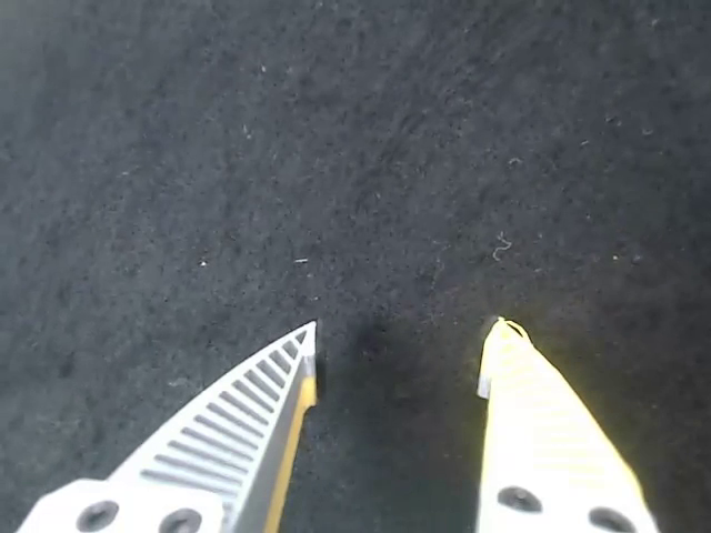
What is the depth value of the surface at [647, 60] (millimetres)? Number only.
134
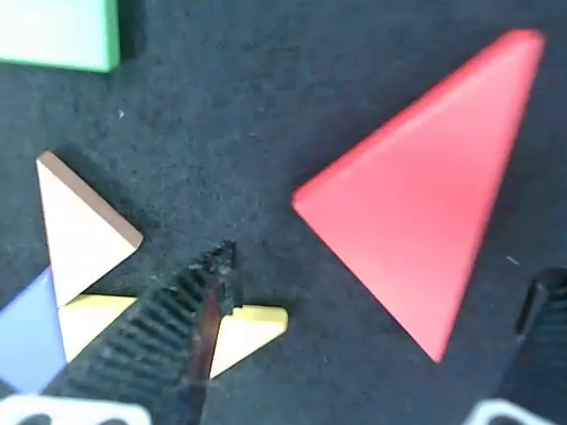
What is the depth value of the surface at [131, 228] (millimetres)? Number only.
140
